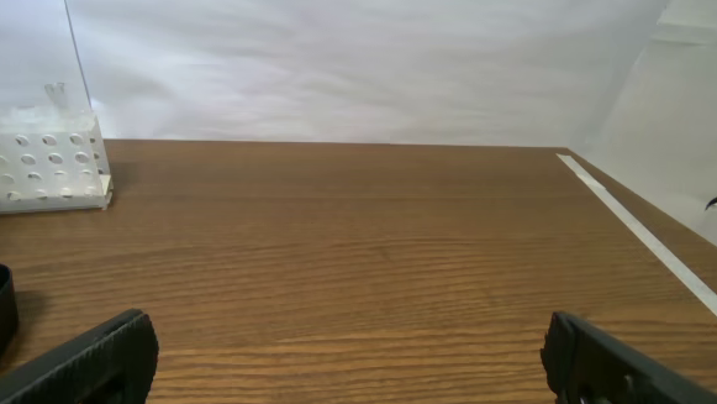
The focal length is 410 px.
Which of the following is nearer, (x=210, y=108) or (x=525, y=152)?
(x=210, y=108)

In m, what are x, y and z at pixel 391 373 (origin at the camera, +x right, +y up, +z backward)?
(0.024, -0.126, -0.294)

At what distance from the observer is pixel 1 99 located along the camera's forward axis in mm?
511

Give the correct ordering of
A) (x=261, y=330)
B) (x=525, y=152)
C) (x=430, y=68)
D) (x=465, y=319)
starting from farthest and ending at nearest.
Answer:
(x=525, y=152), (x=430, y=68), (x=465, y=319), (x=261, y=330)

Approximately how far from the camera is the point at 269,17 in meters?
0.532

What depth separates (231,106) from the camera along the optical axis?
0.581 m

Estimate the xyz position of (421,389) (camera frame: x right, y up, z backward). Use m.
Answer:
(0.045, -0.134, -0.285)

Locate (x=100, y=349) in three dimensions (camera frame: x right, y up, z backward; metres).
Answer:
(-0.052, -0.029, -0.078)

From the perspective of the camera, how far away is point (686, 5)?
0.611 m

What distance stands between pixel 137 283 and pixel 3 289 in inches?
3.71

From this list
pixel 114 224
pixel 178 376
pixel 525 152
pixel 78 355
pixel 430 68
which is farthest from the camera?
pixel 525 152

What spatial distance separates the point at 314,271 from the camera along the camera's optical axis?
382 mm

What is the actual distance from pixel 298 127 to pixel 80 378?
56.8 centimetres

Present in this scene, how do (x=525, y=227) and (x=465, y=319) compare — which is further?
(x=525, y=227)

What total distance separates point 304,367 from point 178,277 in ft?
0.477

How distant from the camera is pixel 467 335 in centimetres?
33.5

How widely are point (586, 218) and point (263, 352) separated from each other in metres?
0.452

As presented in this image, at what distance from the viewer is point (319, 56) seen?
57.0 centimetres

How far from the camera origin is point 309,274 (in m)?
0.376

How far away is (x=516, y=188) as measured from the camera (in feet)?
1.930

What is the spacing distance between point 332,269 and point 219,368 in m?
0.140

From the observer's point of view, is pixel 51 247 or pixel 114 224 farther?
pixel 114 224

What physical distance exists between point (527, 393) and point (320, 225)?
0.834 ft
